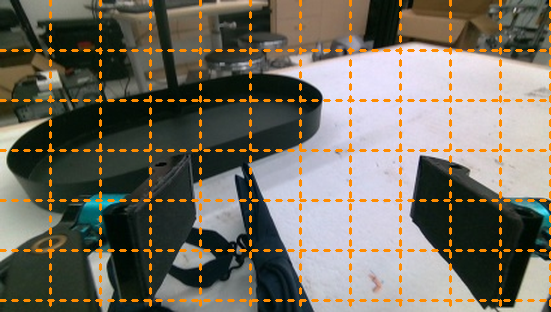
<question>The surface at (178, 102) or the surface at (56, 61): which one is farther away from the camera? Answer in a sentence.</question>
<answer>I think the surface at (56, 61).</answer>
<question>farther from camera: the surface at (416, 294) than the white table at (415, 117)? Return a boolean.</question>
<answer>false</answer>
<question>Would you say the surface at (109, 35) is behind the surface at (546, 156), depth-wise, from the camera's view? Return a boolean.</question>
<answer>true</answer>
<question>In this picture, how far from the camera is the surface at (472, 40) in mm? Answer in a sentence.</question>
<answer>The camera is 1909mm from the surface at (472, 40).</answer>
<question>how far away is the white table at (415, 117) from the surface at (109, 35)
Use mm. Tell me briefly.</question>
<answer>Somewhere around 2565mm.</answer>
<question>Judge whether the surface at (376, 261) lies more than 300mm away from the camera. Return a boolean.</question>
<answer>false</answer>
